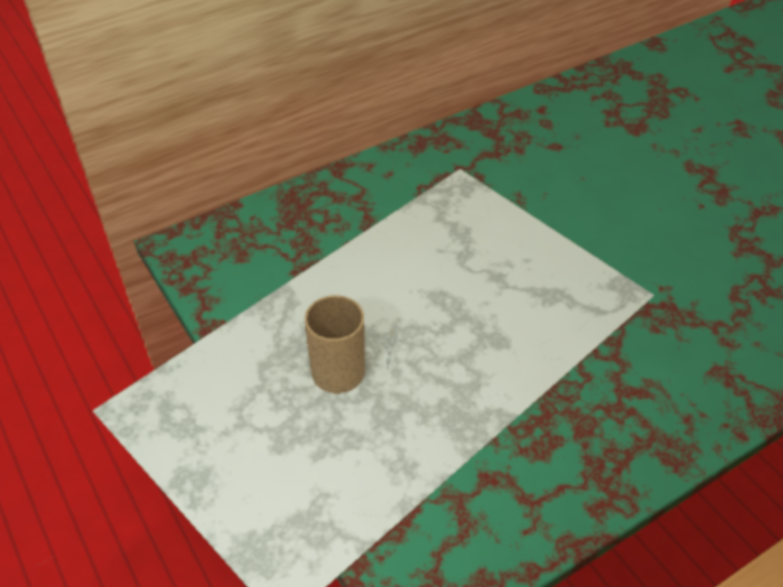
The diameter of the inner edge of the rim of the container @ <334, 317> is 63 mm.
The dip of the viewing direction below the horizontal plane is 48 deg.
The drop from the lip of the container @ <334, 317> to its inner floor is 103 mm.
